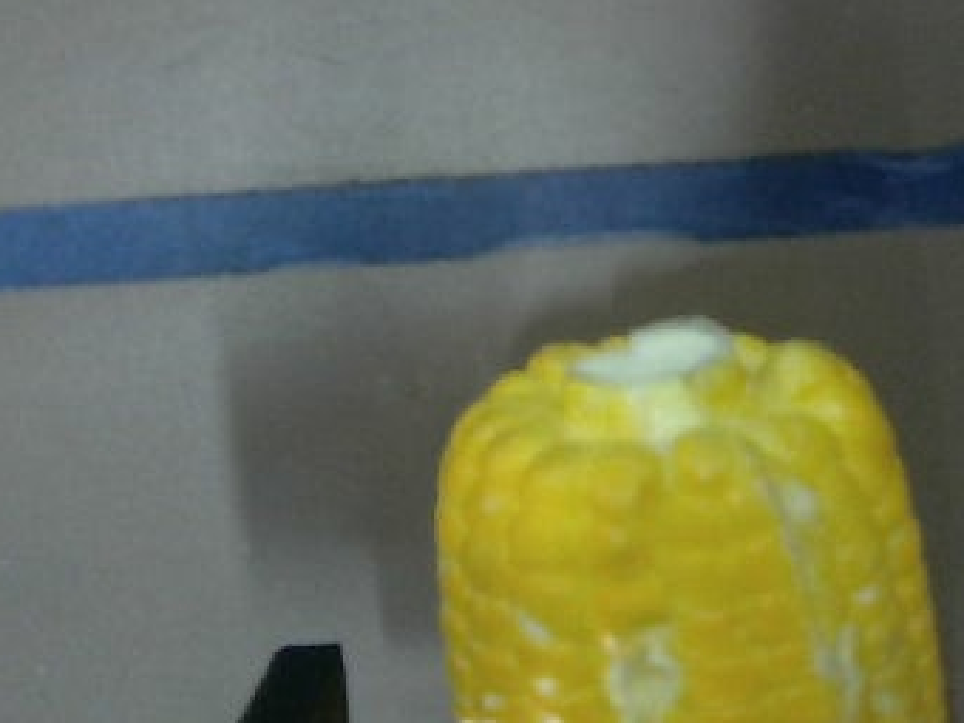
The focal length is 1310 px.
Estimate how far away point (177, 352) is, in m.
0.161
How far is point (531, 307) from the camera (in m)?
0.159
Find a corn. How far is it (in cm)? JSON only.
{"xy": [687, 625], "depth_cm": 11.6}
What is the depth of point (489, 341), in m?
0.160
